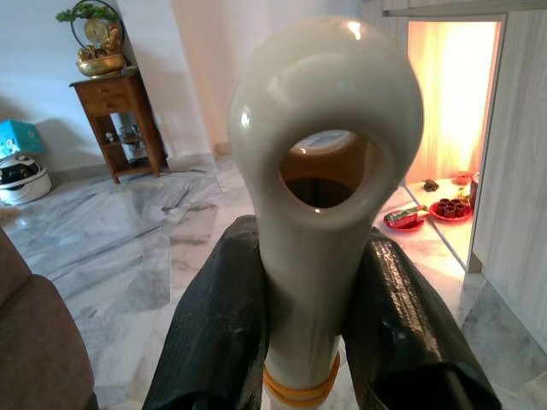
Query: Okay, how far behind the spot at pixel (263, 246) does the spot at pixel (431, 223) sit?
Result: About 134.7cm.
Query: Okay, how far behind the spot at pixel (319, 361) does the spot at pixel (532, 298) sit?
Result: About 75.9cm.
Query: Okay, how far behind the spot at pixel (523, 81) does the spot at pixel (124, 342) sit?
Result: About 35.1cm.
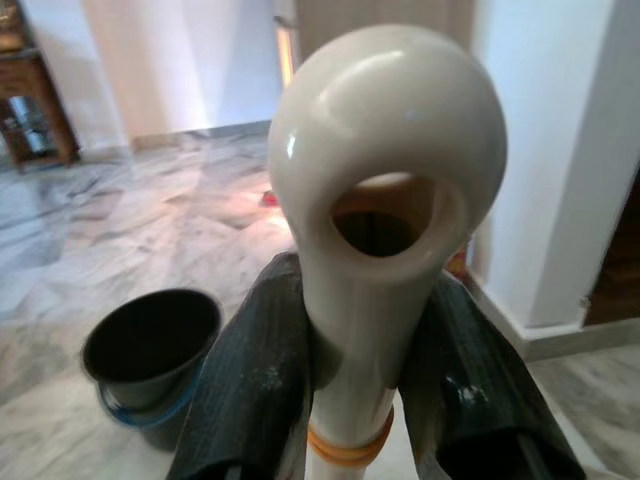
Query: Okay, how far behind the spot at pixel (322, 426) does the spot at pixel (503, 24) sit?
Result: About 79.8cm.
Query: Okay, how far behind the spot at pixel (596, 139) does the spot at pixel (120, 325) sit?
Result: About 15.8cm.
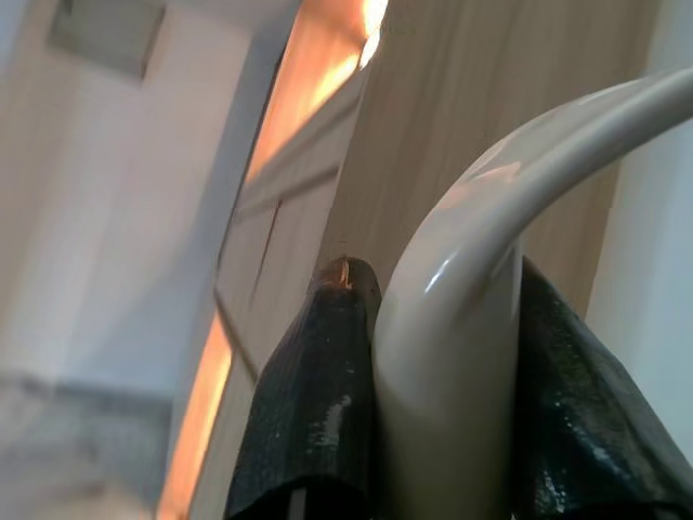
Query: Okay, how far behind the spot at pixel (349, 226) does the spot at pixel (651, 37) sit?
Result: About 26.3cm.
